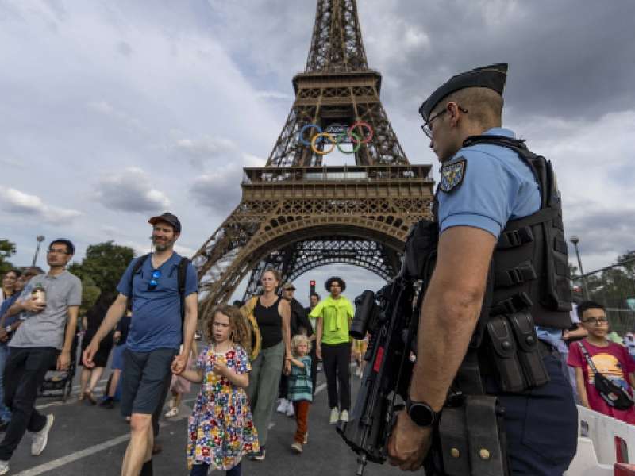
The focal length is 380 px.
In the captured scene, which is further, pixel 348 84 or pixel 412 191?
pixel 348 84

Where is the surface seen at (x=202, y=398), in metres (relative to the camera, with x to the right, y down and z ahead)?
(-0.90, 1.25, 2.96)

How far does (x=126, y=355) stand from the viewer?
118 inches

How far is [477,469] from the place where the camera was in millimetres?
1072

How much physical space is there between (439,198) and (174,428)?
15.8ft

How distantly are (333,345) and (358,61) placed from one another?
93.5 feet

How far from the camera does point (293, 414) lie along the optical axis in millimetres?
5786

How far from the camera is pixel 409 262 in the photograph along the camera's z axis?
137cm

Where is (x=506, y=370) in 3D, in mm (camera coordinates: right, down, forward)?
(570, 399, 1148)

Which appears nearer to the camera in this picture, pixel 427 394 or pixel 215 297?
pixel 427 394

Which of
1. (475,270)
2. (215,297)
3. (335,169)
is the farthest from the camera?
(335,169)

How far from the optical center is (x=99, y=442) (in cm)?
408

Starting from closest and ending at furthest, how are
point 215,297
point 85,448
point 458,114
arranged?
1. point 458,114
2. point 85,448
3. point 215,297

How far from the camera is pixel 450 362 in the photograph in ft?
3.55

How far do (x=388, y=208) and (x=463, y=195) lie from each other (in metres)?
20.7

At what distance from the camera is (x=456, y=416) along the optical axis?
3.69 ft

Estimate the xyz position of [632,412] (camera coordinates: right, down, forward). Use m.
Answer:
(2.57, 1.42, 3.11)

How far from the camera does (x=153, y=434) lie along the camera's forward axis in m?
2.88

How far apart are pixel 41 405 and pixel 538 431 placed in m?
7.01

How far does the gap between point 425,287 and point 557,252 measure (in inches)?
17.7

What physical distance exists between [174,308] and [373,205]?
64.0ft

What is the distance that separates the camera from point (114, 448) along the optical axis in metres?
3.89

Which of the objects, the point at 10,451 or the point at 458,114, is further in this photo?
the point at 10,451
